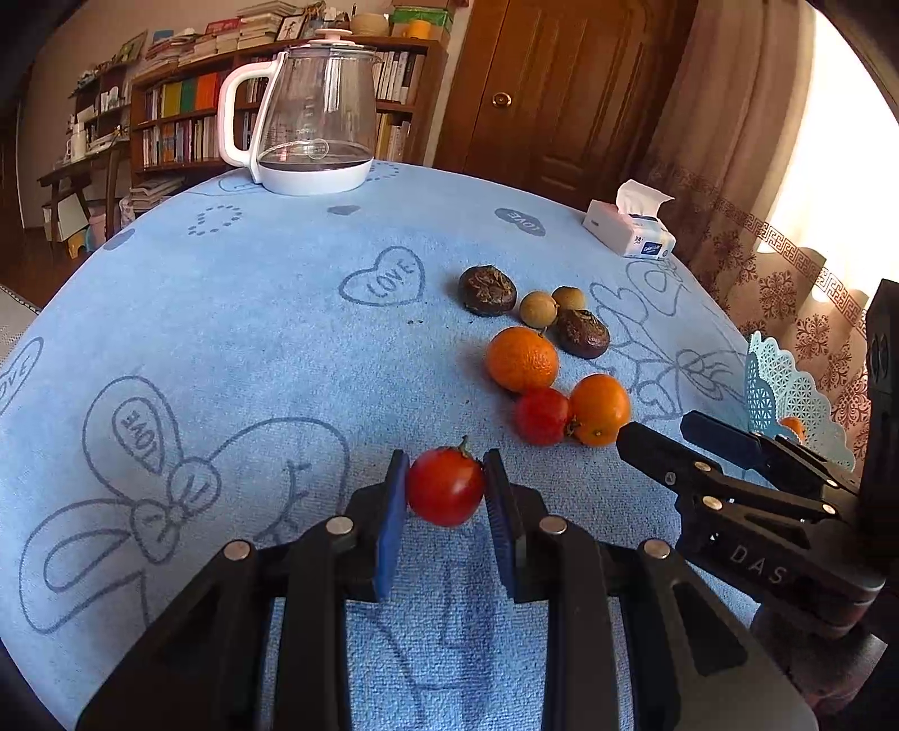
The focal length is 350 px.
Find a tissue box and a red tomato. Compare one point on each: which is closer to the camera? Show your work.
Tissue box: at (632, 234), depth ~ 38.1 cm
Red tomato: at (541, 412), depth ~ 15.8 cm
Depths: 15.8 < 38.1
Closer: red tomato
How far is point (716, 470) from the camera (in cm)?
9.2
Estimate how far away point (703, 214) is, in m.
0.784
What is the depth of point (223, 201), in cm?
27.5
